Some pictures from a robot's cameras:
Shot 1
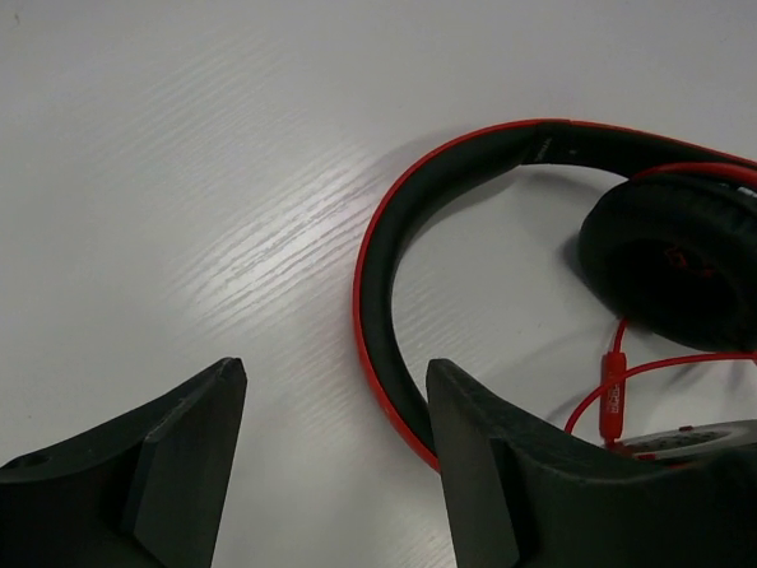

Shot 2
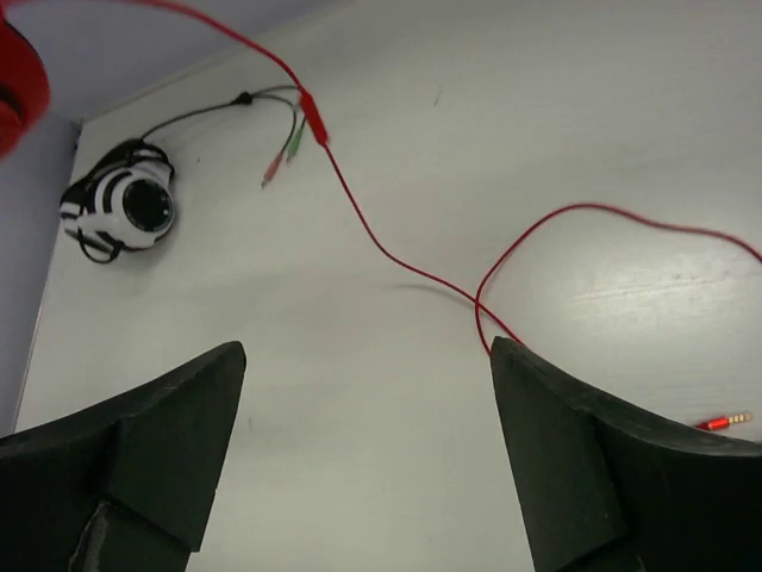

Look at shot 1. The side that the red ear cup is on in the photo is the right.
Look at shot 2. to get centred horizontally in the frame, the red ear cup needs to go right.
